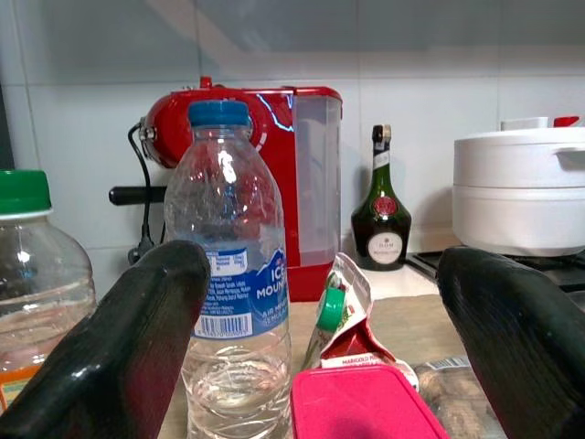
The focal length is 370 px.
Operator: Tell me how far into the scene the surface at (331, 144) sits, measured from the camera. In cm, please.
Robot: 49.0 centimetres
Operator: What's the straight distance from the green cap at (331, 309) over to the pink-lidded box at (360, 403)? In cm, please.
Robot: 6.4 centimetres
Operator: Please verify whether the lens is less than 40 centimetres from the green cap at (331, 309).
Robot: Yes
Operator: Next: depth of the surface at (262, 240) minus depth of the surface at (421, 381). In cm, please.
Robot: -7.2 centimetres
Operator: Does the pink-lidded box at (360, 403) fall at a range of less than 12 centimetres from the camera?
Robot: No
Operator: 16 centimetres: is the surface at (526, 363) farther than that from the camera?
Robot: No
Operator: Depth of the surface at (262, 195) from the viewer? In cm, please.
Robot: 17.8 centimetres
